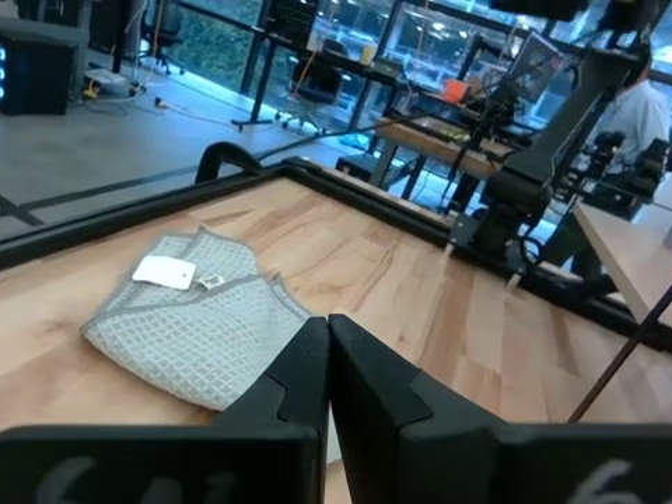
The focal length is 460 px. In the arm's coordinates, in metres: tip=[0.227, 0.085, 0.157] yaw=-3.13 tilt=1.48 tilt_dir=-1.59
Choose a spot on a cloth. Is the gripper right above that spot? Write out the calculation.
Cloth: at (196, 338)
Spot straight below the gripper: below the picture
Error right in the picture ≈ -0.028 m
Error up in the picture ≈ 0.178 m
Picture right, in the arm's axes = (cos(yaw), sin(yaw)) = (cos(-3.13), sin(-3.13)) = (-1.000, -0.012)
Picture up, in the arm's axes = (-sin(yaw), cos(yaw)) = (0.012, -1.000)
Move = error right × picture right + error up × picture up = -0.028 × (-1.000, -0.012) + 0.178 × (0.012, -1.000) = (0.030, -0.178) m
Target = tip + move = (0.227, 0.085) + (0.030, -0.178) = (0.257, -0.093) m
Length of the move = √(0.030² + (-0.178)²) = 0.181 m
Lined up (within 0.02 m)? 0.181 ≥ 0.02, so no
